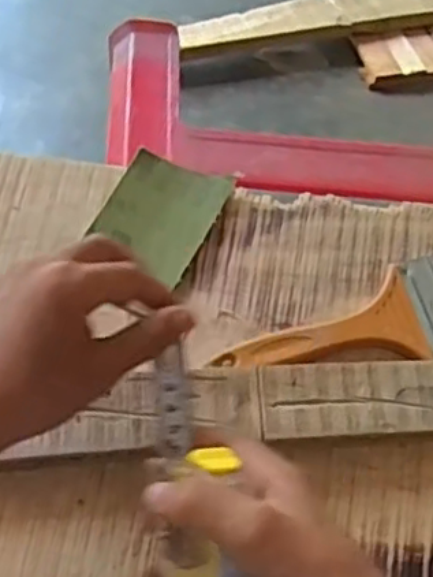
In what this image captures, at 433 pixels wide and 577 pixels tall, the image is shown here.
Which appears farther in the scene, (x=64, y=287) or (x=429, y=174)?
(x=429, y=174)

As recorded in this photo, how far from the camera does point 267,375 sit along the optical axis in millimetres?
447

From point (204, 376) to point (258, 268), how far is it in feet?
0.289

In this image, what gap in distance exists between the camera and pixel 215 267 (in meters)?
0.503

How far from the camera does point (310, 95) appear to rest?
116.1 centimetres

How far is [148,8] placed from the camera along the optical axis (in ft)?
4.204

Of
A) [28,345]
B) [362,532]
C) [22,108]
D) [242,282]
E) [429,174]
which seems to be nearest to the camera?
[28,345]

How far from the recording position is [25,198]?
52.9 cm

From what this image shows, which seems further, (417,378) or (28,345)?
(417,378)

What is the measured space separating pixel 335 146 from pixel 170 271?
157mm

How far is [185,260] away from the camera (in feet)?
1.646

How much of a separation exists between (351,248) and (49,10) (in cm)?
90.5

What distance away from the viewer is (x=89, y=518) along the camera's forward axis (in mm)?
429

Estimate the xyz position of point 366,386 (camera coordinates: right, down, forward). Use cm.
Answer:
(8.2, 5.3, 44.3)

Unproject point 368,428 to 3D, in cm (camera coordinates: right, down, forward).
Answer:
(8.1, 7.5, 43.1)

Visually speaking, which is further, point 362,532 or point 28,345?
point 362,532

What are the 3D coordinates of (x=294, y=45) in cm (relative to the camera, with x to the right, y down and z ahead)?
(11.0, -33.2, 118.1)

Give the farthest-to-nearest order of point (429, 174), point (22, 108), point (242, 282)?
point (22, 108)
point (429, 174)
point (242, 282)

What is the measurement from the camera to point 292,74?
46.44 inches

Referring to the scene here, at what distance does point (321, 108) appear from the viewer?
3.765 ft

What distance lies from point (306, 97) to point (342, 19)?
122mm

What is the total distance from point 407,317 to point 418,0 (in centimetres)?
84.9

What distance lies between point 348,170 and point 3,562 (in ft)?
1.065
